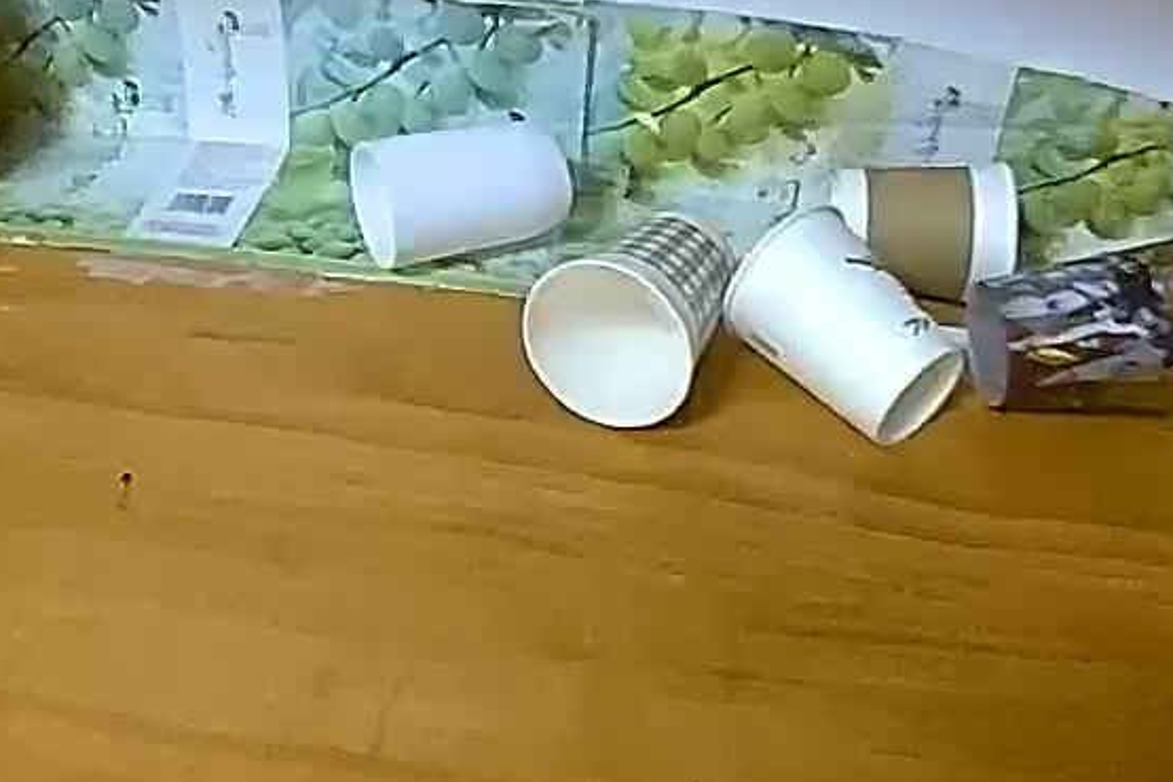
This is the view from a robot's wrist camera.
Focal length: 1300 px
(1) Were the grape-print strip swapped with the plain white cup seen at (x=463, y=195), would the grape-print strip move toward the right side of the frame?
Solution: no
(2) If a grasp were aimed at the exact centre of this view, on which side of the brown-banded cup seen at (x=935, y=227) would the gripper close, right or left?
Solution: left
(3) Would nudging the camera rightward bring the white paper cup seen at (x=850, y=328) closer to the middle of the view?
Solution: yes
(4) In standard image coordinates, where y grows downward, which of the brown-banded cup seen at (x=935, y=227) or the grape-print strip has the larger y value?
Solution: the brown-banded cup
(5) If the brown-banded cup seen at (x=935, y=227) were slid straight up to the top edge of the photo, would it still be in the right half?
Solution: yes
